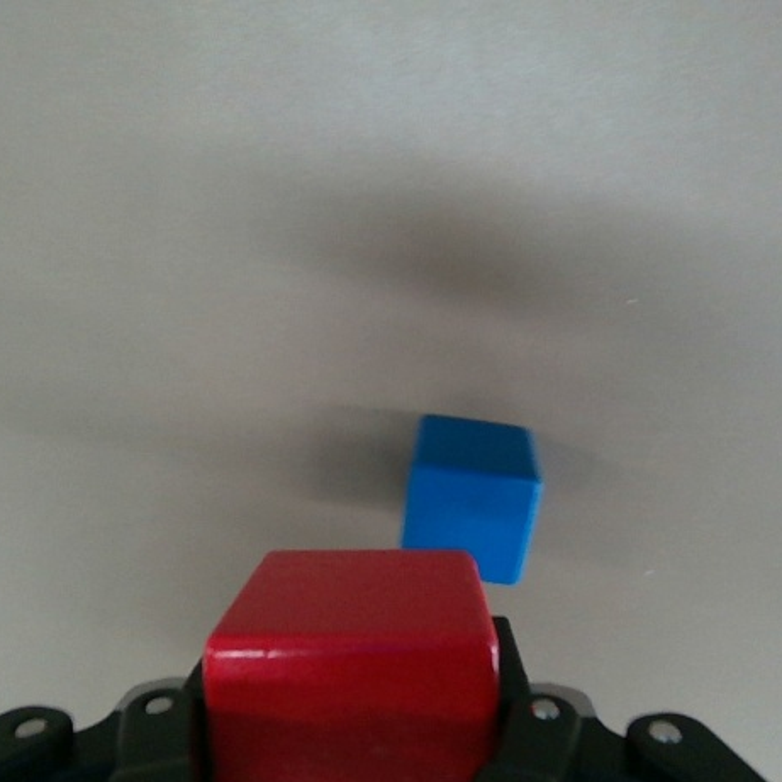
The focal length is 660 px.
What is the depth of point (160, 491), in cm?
31.6
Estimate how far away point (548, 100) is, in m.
0.24
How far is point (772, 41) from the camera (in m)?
0.23
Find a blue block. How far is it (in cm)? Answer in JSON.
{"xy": [474, 482], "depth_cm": 24.8}
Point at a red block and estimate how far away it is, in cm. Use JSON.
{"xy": [353, 660], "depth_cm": 11.6}
